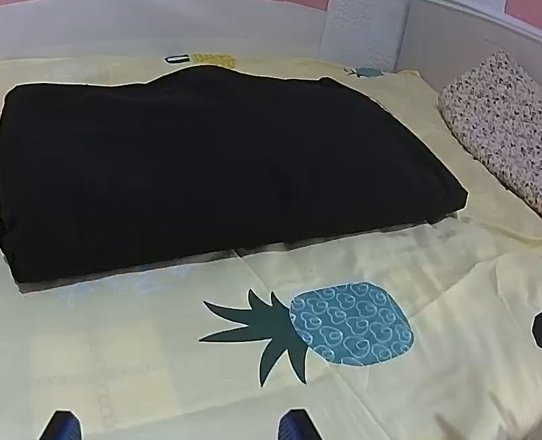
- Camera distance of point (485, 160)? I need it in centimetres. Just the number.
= 85.1
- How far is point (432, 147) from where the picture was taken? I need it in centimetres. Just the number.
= 83.0
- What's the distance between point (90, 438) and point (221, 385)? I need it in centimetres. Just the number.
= 8.6
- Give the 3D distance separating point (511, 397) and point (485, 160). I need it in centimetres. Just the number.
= 69.3
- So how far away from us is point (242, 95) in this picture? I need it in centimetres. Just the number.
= 47.9
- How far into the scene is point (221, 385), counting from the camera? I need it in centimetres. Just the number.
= 24.1
